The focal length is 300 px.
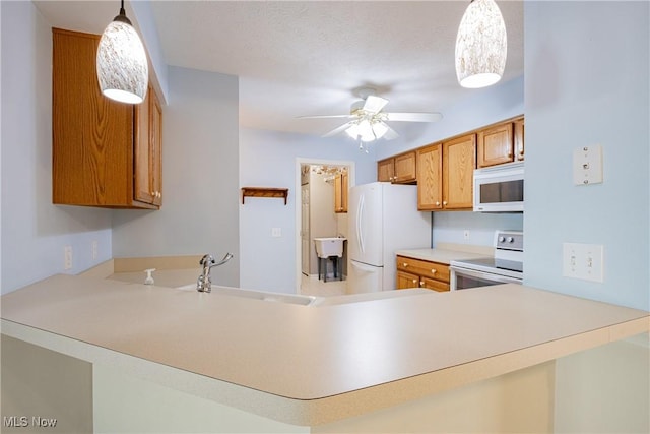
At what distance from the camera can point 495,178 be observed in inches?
99.6

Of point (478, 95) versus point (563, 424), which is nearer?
point (563, 424)

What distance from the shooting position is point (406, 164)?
3803 mm

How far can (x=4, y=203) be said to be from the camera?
38.2 inches

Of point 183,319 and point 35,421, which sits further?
point 35,421

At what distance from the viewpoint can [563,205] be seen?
0.95 m

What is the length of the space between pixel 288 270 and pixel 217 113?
214 centimetres

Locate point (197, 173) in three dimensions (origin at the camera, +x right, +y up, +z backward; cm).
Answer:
(-102, 35, -243)

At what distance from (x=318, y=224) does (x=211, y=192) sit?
4.14 metres

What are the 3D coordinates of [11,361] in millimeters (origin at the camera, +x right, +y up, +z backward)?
(-943, -434, -914)

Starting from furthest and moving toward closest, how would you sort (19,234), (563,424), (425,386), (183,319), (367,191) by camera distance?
1. (367,191)
2. (19,234)
3. (563,424)
4. (183,319)
5. (425,386)

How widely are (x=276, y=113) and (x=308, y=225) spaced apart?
350cm

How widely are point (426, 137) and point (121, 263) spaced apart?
3.19 m

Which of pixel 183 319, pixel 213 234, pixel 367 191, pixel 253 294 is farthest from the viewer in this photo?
pixel 367 191

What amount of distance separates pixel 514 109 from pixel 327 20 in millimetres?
1761

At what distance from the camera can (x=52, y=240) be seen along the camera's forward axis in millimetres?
1281

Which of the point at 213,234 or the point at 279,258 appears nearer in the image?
the point at 213,234

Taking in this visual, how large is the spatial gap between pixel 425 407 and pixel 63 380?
44.8 inches

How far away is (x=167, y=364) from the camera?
0.49 metres

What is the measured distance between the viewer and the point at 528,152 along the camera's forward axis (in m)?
1.07

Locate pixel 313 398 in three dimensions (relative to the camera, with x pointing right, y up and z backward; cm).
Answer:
(-2, -24, -40)

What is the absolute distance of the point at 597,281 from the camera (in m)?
0.87

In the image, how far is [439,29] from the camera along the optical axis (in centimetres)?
187
